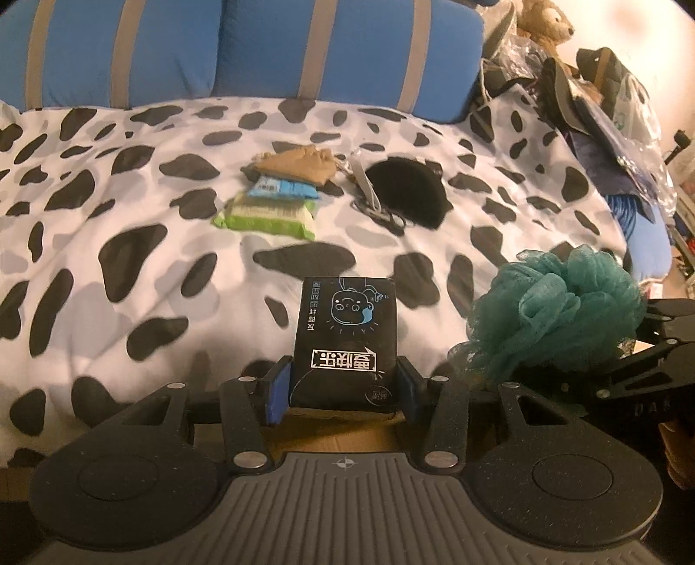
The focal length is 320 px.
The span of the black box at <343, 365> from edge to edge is 4 centimetres.
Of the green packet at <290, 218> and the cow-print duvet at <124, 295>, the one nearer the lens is the cow-print duvet.
